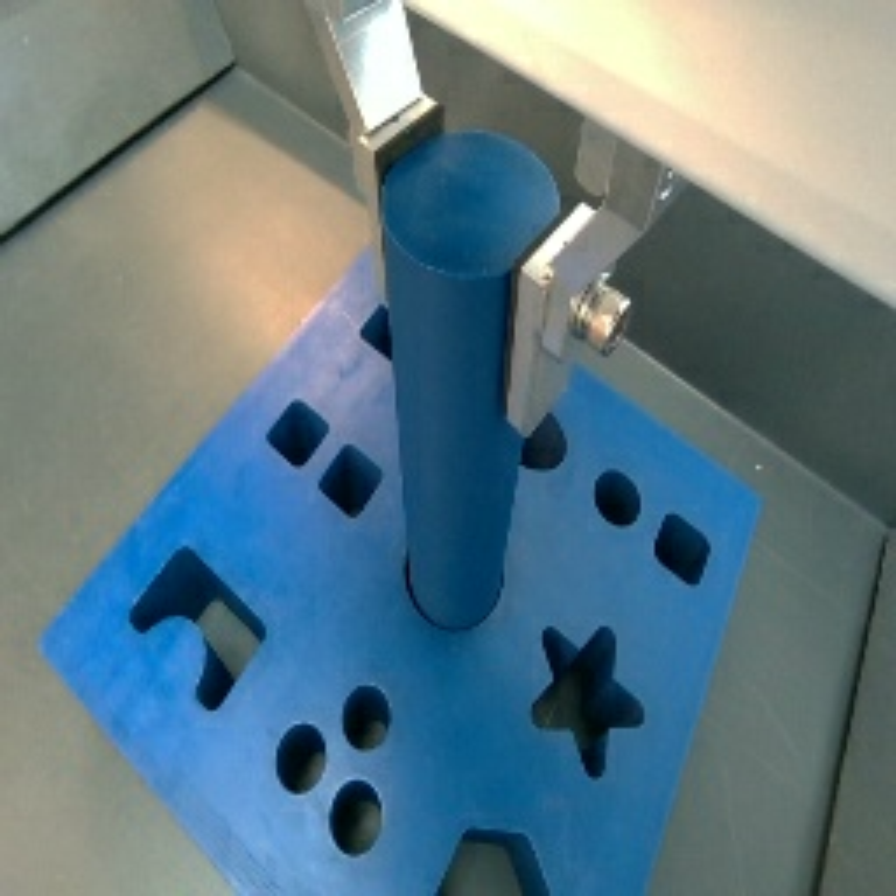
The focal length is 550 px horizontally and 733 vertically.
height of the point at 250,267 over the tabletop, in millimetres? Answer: 0
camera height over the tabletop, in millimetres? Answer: 270
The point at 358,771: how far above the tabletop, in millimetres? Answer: 51
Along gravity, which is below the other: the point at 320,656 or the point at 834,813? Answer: point at 834,813
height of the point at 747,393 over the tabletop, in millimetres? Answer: 17
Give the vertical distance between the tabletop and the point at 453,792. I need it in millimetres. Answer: 51
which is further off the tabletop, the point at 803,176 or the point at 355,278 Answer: point at 803,176
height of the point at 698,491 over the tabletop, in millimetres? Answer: 49
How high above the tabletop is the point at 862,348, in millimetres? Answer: 67
